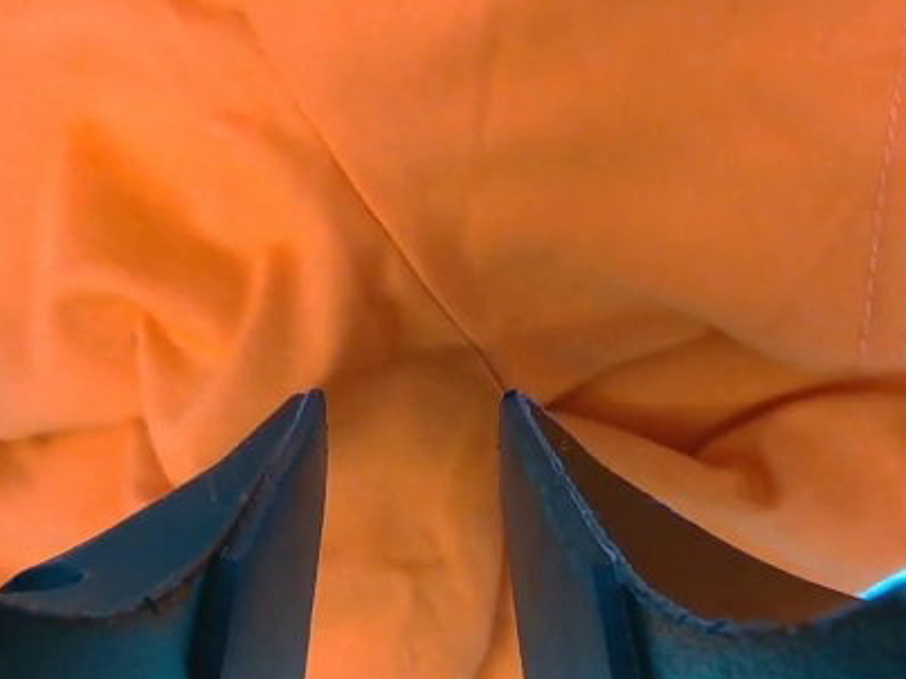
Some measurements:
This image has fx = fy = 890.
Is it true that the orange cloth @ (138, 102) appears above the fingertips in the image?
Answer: Yes
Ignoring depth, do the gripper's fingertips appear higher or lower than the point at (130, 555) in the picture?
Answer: Higher
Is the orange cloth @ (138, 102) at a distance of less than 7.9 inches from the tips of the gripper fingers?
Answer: Yes
